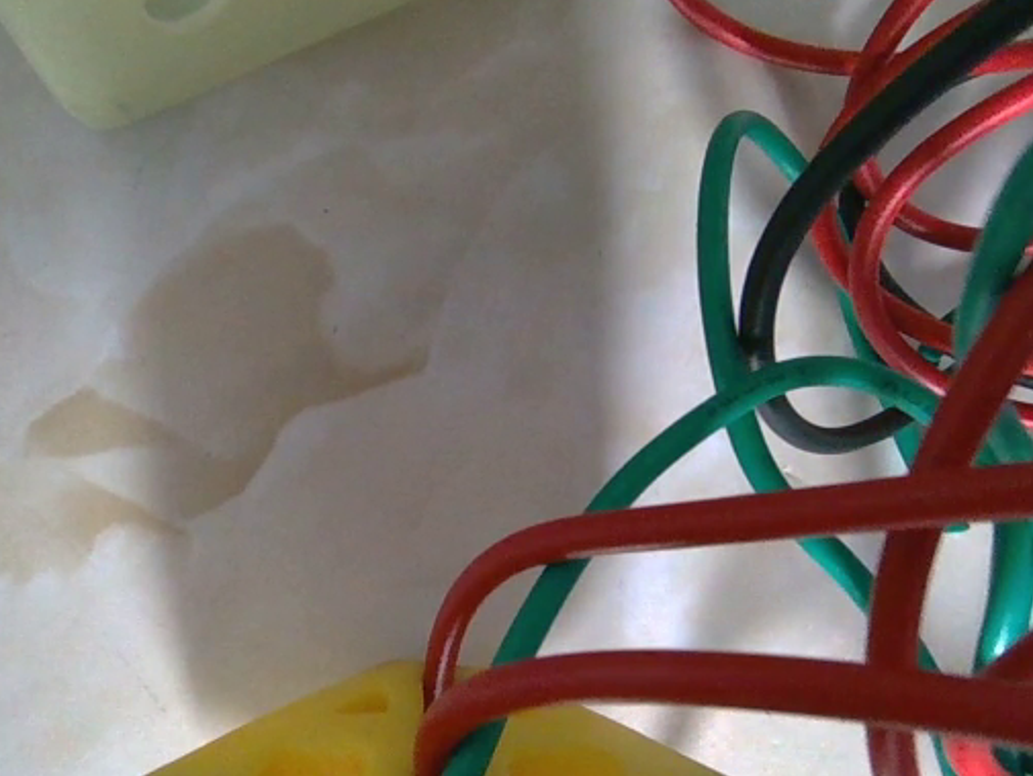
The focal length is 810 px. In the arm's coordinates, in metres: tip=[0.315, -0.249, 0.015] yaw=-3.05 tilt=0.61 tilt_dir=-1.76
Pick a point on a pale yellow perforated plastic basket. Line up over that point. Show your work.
Pale yellow perforated plastic basket: at (131, 13)
Going straight down, the gripper lands at: (433, 708)
Error right in the picture ≈ -0.034 m
Error up in the picture ≈ 0.068 m
Picture right, in the arm's axes = (cos(yaw), sin(yaw)) = (cos(-3.05), sin(-3.05)) = (-0.996, -0.091)
Picture up, in the arm's axes = (-sin(yaw), cos(yaw)) = (0.091, -0.996)
Move = error right * picture right + error up * picture up = -0.034 * (-0.996, -0.091) + 0.068 * (0.091, -0.996) = (0.040, -0.065) m
Target = tip + move = (0.315, -0.249) + (0.040, -0.065) = (0.355, -0.314) m
Length of the move = sqrt(0.040^2 + (-0.065)^2) = 0.076 m
Lined up before the move (within 0.02 m)? 0.076 >= 0.02, so no
